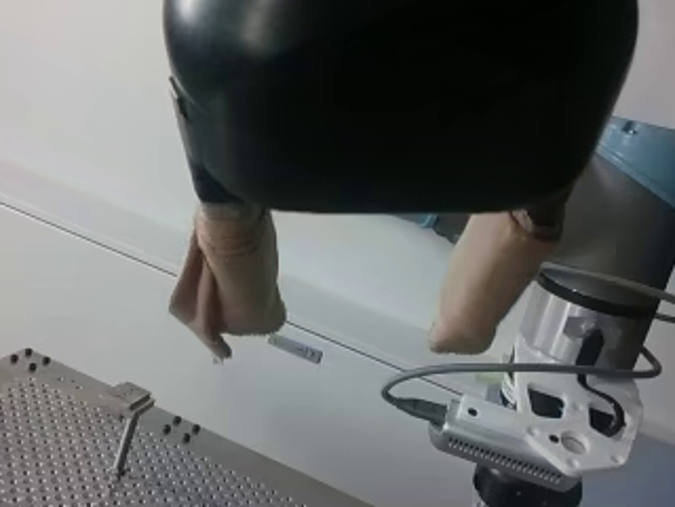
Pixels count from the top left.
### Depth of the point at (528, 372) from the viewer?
~38.8 centimeters

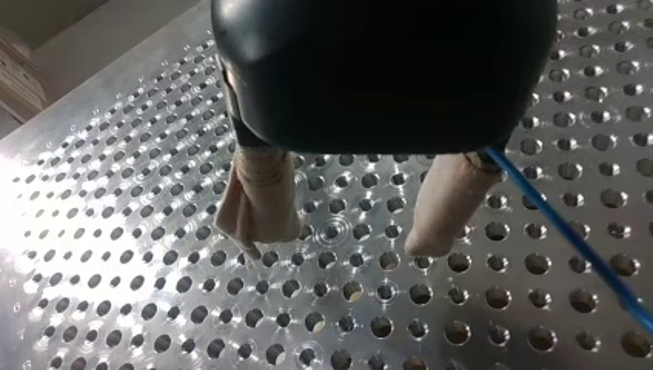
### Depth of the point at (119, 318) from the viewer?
~22.5 centimeters

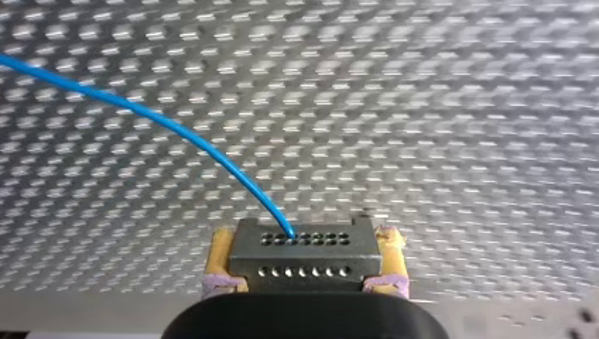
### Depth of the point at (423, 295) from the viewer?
~38.1 centimeters

